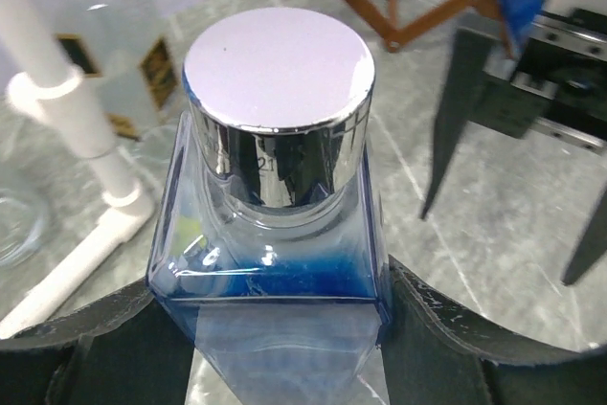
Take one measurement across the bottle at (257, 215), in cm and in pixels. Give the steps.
True size ≈ 5.4 cm
Endpoints: (160, 215), (380, 215)
Size in the image = 380 - 160 = 220 px
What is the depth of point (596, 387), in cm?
4.0
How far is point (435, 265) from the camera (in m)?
0.392
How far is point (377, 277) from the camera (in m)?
0.095
